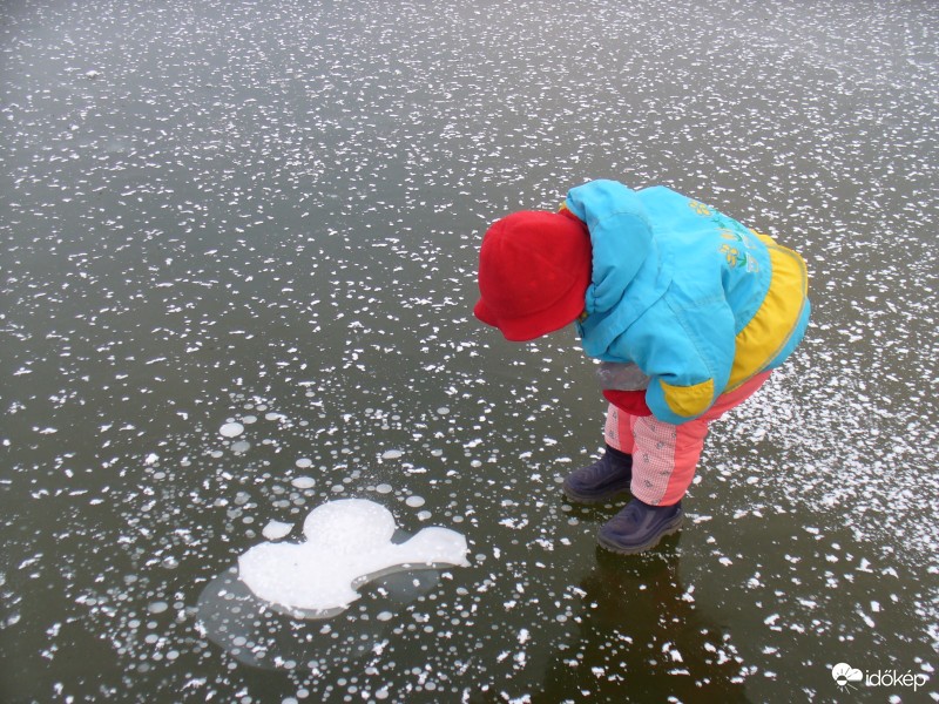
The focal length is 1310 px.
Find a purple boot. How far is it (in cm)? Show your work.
Position in the image: (640, 527)
Opposite edges: (598, 541), (683, 512)
Size in the image = √((683 − 598)² + (541 − 512)²) = 90 px
Actual size ≈ 15.8 cm
Depth = focal length × actual size / size in the image = 1310 × 15.8 / 90 = 230.0 cm
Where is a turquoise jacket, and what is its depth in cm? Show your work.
Position in the image: (686, 296)
Opposite edges: (568, 193), (770, 369)
Size in the image = √((770 − 568)² + (369 − 193)²) = 268 px
Actual size ≈ 42.0 cm
Depth = focal length × actual size / size in the image = 1310 × 42.0 / 268 = 205.3 cm
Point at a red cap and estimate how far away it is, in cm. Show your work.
Position in the image: (533, 273)
Opposite edges: (506, 338), (562, 210)
Size in the image = √((562 − 506)² + (338 − 210)²) = 140 px
Actual size ≈ 21.3 cm
Depth = focal length × actual size / size in the image = 1310 × 21.3 / 140 = 199.3 cm
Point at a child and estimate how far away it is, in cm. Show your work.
Position in the image: (647, 329)
Opposite edges: (601, 181), (679, 526)
Size in the image = √((679 − 601)² + (526 − 181)²) = 354 px
Actual size ≈ 55.6 cm
Depth = focal length × actual size / size in the image = 1310 × 55.6 / 354 = 205.8 cm
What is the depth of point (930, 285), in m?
3.039
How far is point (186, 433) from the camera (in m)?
2.491
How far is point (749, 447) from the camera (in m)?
2.529
